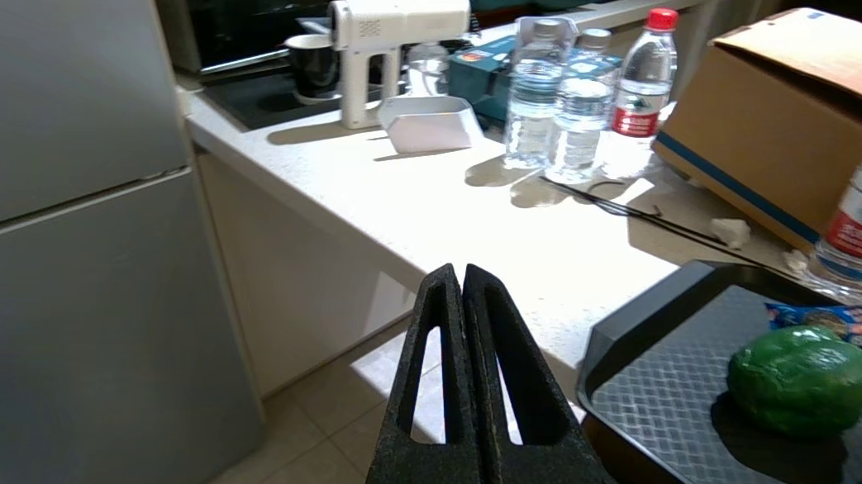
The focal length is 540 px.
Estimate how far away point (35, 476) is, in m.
0.973
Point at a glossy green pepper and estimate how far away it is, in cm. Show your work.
Pixel: (800, 382)
Opposite edges: (802, 326), (802, 436)
Apparent size = 436 - 326 = 110 px
Real size ≈ 8.6 cm
Depth = focal length * real size / apparent size = 540 * 8.6 / 110 = 42.2 cm
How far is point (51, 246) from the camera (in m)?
0.795
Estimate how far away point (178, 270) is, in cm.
96.0
